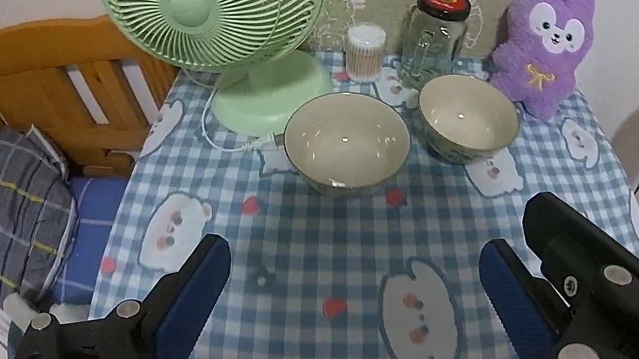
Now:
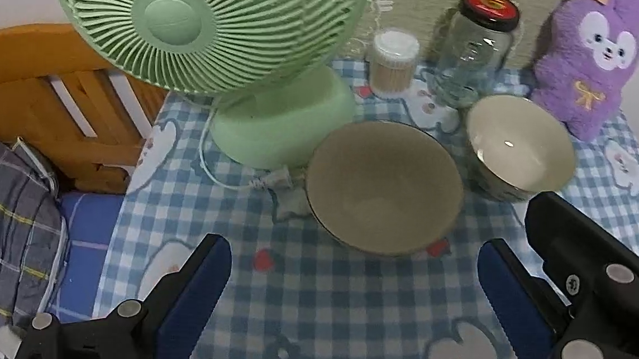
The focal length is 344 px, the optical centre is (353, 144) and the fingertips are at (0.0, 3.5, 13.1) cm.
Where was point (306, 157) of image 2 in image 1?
[286, 122]
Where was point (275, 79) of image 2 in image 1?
[261, 57]
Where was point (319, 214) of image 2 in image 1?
[296, 164]
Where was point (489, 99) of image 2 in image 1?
[441, 77]
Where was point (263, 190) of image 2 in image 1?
[253, 151]
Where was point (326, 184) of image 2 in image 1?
[301, 142]
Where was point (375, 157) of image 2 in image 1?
[342, 122]
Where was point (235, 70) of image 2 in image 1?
[232, 47]
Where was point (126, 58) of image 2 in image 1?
[151, 38]
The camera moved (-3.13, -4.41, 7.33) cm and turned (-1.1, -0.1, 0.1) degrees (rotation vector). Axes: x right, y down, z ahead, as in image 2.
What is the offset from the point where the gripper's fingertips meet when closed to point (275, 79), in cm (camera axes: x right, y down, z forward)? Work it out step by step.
Same point in image 1: (261, 57)
Lens distortion: too large to triangulate
Estimated depth ≈ 23.7 cm
Right of the camera ≈ -5.5 cm
Down from the camera ≈ -4.6 cm
From the fingertips = (right, down, depth) - fingertips = (-5.5, -4.6, 23.7) - (0.0, 3.5, 13.1) = (-5.5, -8.1, 10.6) cm
If I closed now, would that point be between the fingertips? no
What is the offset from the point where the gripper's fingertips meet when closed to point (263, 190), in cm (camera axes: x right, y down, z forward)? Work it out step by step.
Same point in image 1: (253, 151)
Lens distortion: small
Without the rotation = (253, 151) rotated by (1.1, 0.1, -0.1) degrees = (254, 145)
Shift in y = 145 - 190 = -45 px
Pixels from centre = 145 - 144 = 1 px
Depth = (focal length · move down - pixels from centre · move ahead) / shift = (344 · (-4.41) - 1 · 7.33) / (-45) = (-1517.04 - 7.33) / (-45) = -1524.37 / (-45) = 33.9 cm
Right of the camera ≈ -9.1 cm
Down from the camera ≈ 4.7 cm
From the fingertips = (right, down, depth) - fingertips = (-9.1, 4.7, 33.9) - (0.0, 3.5, 13.1) = (-9.1, 1.2, 20.8) cm
If I closed now, would that point be between the fingertips? no
